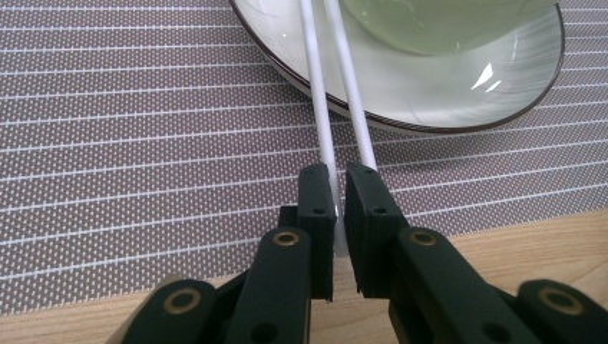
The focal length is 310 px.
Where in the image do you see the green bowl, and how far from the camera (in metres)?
(443,25), 0.129 metres

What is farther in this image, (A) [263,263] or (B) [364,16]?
(B) [364,16]

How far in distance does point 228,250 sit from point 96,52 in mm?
116

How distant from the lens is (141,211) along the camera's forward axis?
0.13 metres

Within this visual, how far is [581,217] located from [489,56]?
9.9cm

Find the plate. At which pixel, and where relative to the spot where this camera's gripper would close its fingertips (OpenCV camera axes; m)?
(459, 101), offset (0.072, -0.045, 0.049)

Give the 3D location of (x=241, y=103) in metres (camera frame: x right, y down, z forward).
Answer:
(-0.031, -0.033, 0.152)

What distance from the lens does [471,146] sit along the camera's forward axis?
0.17m

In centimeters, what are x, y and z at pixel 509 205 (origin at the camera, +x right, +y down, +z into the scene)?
(10.4, 1.7, 15.7)

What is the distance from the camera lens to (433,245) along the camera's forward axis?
0.224 feet

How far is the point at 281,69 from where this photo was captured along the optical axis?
4.47 inches

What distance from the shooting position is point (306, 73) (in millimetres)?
153

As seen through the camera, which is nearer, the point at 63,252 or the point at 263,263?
the point at 263,263

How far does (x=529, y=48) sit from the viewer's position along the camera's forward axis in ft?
0.55

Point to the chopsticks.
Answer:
[324, 129]

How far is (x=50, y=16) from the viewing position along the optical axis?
0.498 feet

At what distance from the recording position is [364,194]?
0.276 feet

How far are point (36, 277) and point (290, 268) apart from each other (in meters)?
0.11

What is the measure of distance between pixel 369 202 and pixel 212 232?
0.08 m
